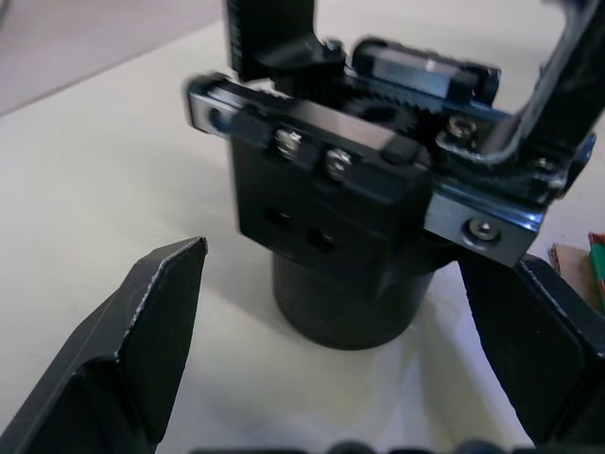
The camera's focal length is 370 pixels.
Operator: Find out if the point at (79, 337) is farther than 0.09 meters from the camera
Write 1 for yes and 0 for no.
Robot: 0
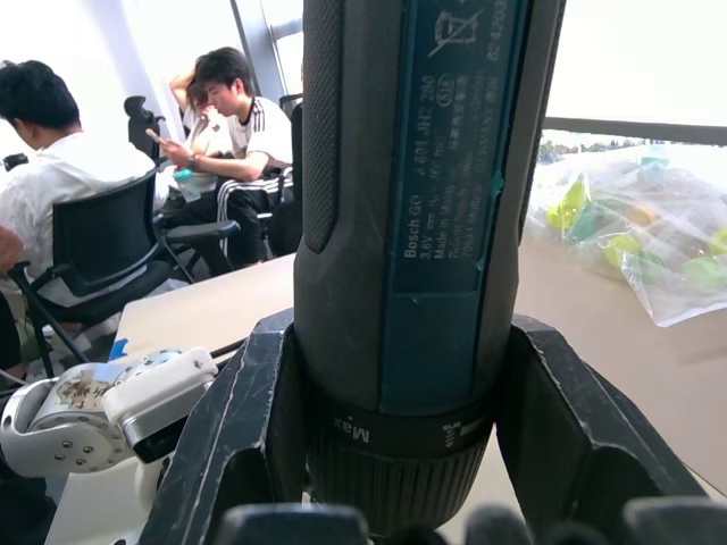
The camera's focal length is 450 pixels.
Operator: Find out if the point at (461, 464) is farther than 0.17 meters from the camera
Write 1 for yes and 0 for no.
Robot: 0
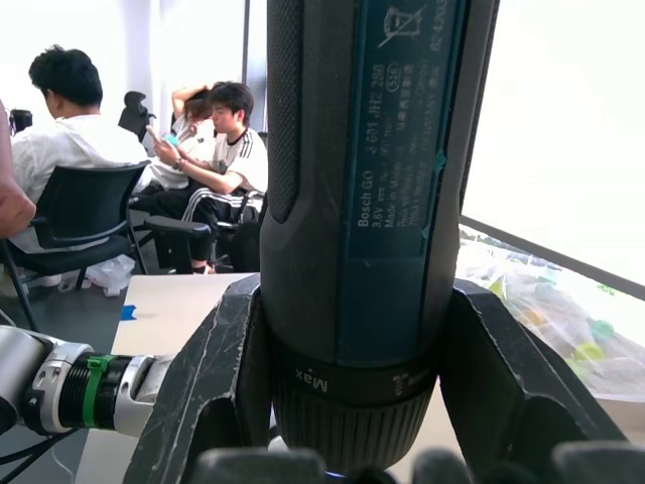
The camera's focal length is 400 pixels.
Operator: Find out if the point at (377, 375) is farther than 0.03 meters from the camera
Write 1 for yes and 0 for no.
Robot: 1
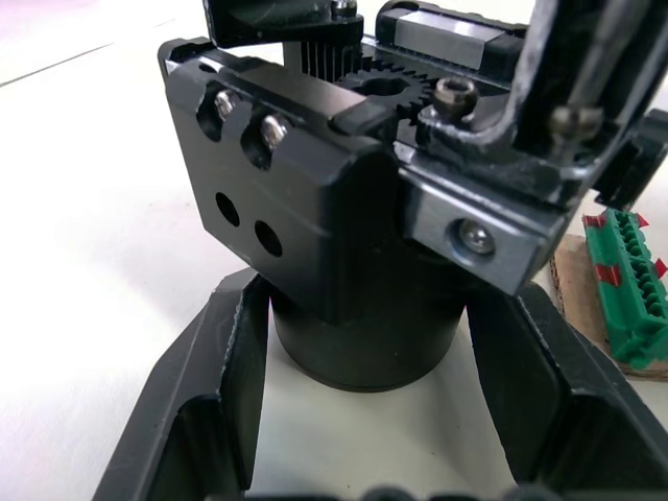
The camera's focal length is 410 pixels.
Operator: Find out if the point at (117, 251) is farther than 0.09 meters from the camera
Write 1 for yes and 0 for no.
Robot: 1
